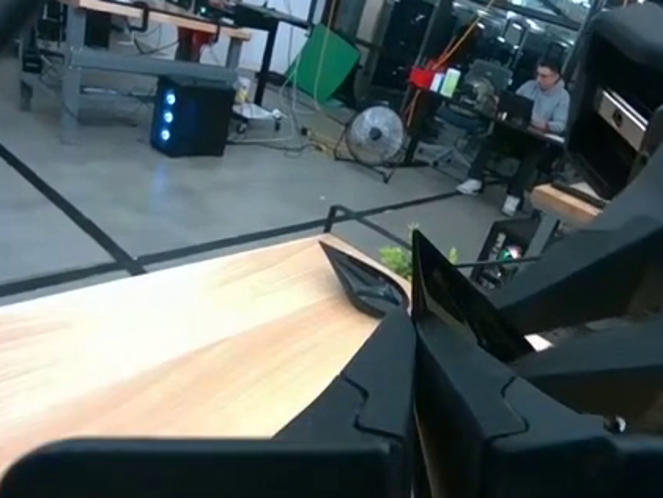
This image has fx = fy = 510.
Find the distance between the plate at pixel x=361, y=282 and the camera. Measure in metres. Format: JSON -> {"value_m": 0.43}
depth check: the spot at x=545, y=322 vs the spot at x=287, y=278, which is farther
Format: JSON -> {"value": "spot at x=287, y=278"}
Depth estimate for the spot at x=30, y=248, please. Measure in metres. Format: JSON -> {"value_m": 2.30}
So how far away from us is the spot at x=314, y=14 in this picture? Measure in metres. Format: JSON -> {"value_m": 5.28}
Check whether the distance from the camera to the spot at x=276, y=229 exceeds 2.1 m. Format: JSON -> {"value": true}
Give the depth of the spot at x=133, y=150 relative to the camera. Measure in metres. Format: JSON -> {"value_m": 3.69}
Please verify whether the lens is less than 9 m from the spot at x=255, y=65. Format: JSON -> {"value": true}
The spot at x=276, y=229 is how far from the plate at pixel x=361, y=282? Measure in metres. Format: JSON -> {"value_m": 2.76}
